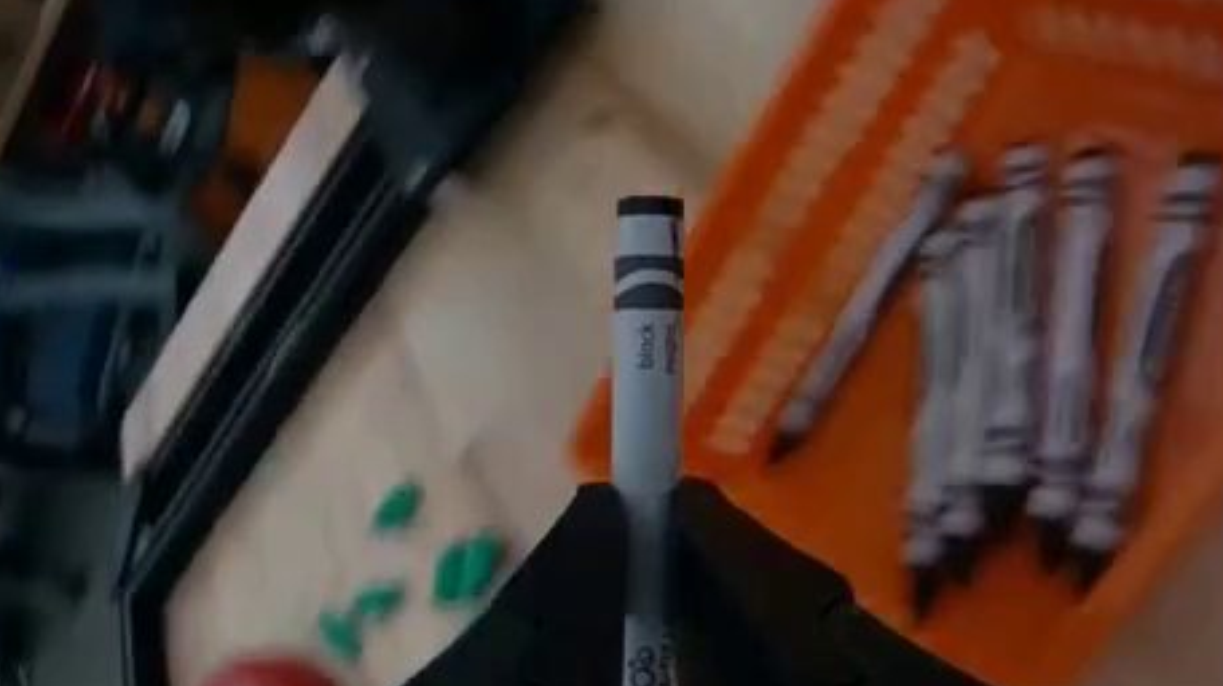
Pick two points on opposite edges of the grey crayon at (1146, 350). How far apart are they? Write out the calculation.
Actual size ~ 9.0 cm
Endpoints: (1083, 585), (1200, 153)
Apparent size = sqrt((1200 - 1083)**2 + (585 - 153)**2) = 448 px
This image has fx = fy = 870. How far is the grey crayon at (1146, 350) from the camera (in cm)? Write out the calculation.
Distance = focal length * actual size / apparent size = 870 * 9.0 / 448 = 17.5 cm
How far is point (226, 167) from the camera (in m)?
1.90
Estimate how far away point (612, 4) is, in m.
0.33
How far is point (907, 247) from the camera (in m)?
0.21
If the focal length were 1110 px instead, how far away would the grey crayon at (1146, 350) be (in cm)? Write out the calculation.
Distance = focal length * actual size / apparent size = 1110 * 9.0 / 448 = 22.3 cm
